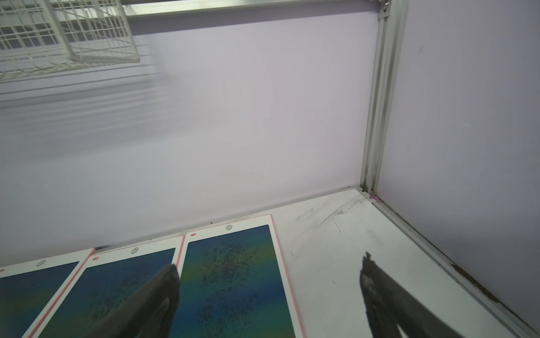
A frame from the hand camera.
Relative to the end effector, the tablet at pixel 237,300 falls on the left.
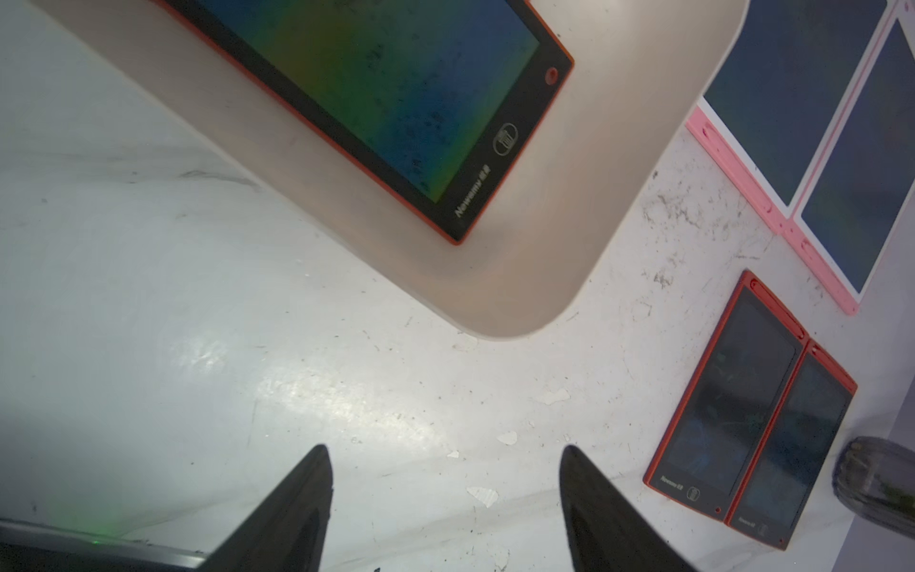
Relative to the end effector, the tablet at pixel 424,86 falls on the left.
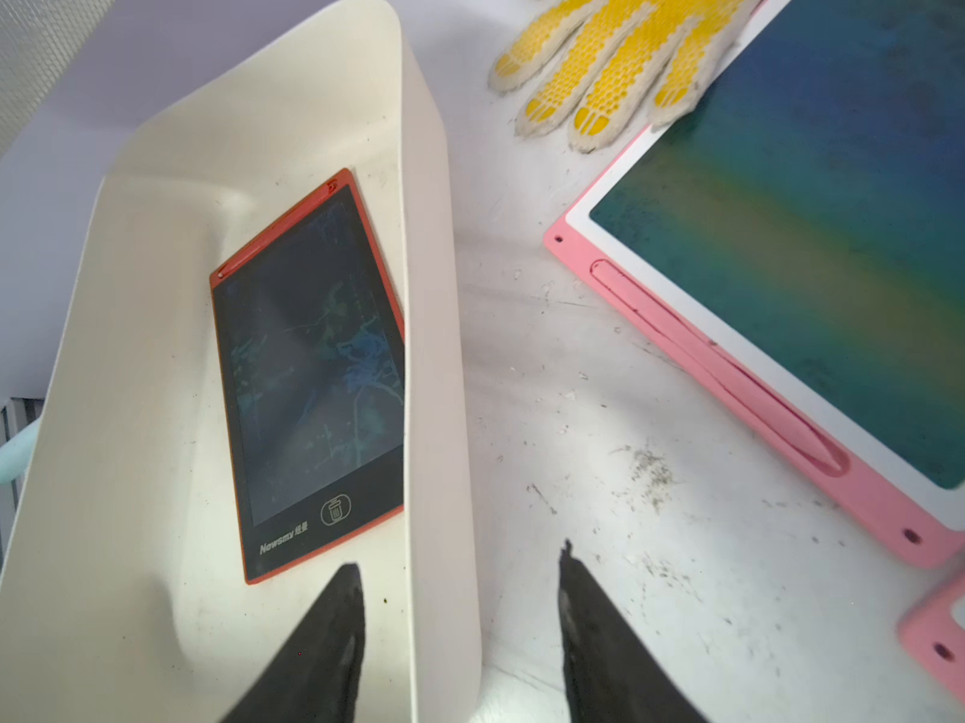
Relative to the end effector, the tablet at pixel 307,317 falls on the left.
